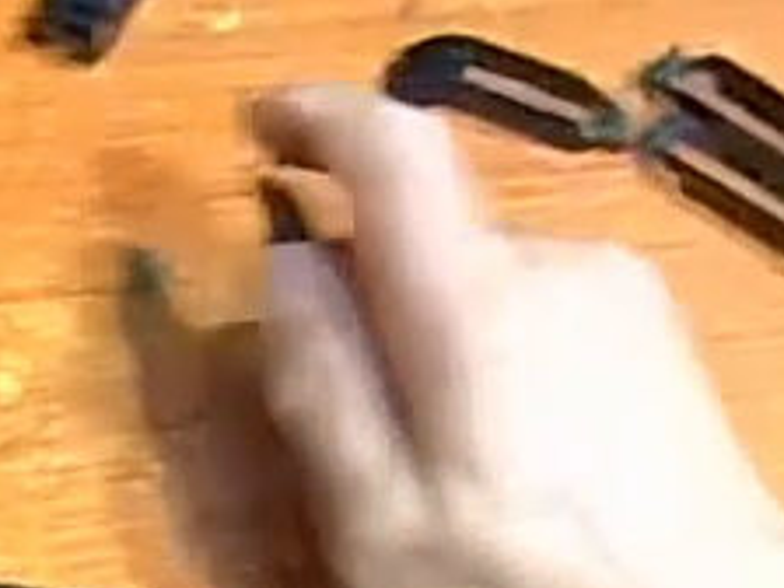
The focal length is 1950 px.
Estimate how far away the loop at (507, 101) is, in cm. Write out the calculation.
Edge pixels: (390, 58), (633, 133)
Actual span ~ 5.9 cm
Span in the image = sqrt((633 - 390)**2 + (133 - 58)**2) = 254 px
Depth = focal length * actual span / span in the image = 1950 * 5.9 / 254 = 45.3 cm
